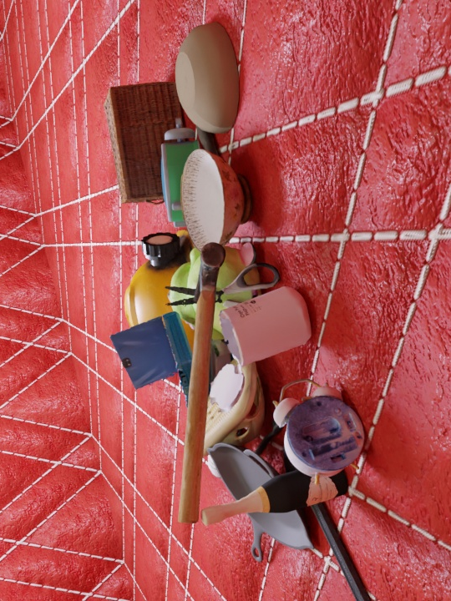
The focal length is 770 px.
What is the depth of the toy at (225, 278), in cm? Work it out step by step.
Edges: (251, 245), (192, 329)
True span: about 15.0 cm
Span in pixels = sqrt((251 - 192)^2 + (329 - 245)^2) = 103 px
Distance = focal length * true span / span in pixels = 770 * 15.0 / 103 = 112.1 cm
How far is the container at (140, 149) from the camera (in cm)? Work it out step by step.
Edges: (140, 83), (154, 200)
True span: about 19.8 cm
Span in pixels = sqrt((154 - 140)^2 + (200 - 83)^2) = 118 px
Distance = focal length * true span / span in pixels = 770 * 19.8 / 118 = 129.2 cm
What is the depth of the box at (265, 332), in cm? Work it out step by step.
Edges: (224, 339), (307, 308)
True span: about 11.2 cm
Span in pixels = sqrt((307 - 224)^2 + (339 - 308)^2) = 89 px
Distance = focal length * true span / span in pixels = 770 * 11.2 / 89 = 96.9 cm
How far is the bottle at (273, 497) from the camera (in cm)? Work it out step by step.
Edges: (200, 516), (346, 476)
True span: about 18.5 cm
Span in pixels = sqrt((346 - 200)^2 + (516 - 476)^2) = 151 px
Distance = focal length * true span / span in pixels = 770 * 18.5 / 151 = 94.3 cm
